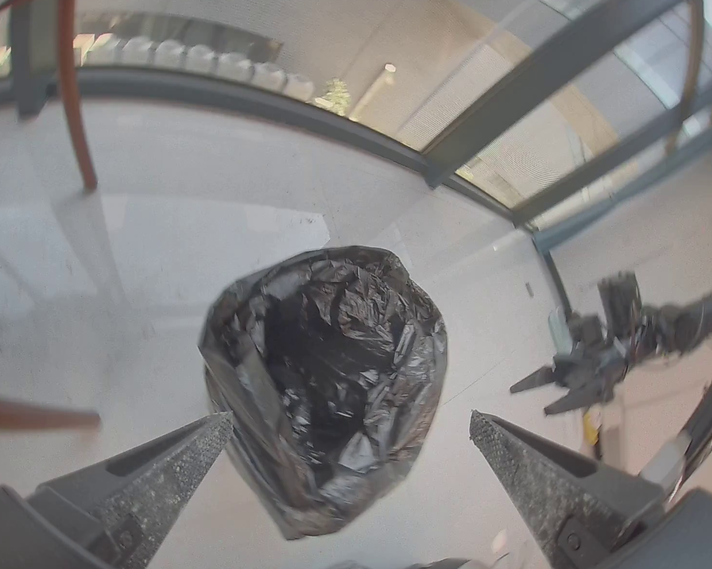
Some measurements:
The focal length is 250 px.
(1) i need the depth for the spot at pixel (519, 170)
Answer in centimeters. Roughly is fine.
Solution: 153
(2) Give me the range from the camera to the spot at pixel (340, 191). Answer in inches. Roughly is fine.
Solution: 31
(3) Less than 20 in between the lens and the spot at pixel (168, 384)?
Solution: Yes
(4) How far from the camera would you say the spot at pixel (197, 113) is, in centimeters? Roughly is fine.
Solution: 56
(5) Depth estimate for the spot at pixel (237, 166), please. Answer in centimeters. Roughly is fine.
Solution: 59
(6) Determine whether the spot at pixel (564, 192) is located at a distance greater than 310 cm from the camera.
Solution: No
